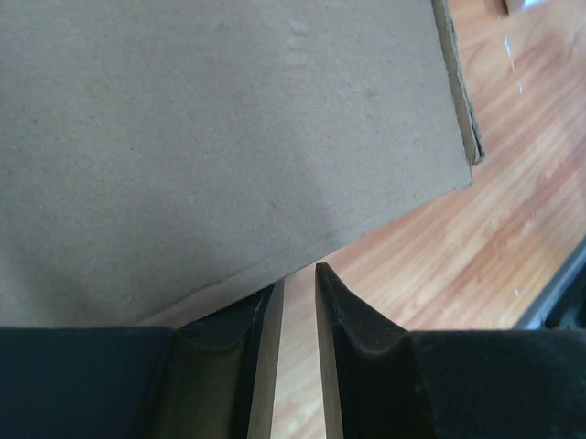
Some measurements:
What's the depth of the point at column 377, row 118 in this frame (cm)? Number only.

11.3

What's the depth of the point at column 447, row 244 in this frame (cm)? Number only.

21.8

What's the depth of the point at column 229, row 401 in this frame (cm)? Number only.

6.0

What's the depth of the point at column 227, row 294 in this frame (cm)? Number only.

9.5

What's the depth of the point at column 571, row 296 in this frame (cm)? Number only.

29.1

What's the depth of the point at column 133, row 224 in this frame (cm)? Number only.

8.7

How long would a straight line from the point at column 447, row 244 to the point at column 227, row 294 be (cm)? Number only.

16.4

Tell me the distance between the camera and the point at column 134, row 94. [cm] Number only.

8.7

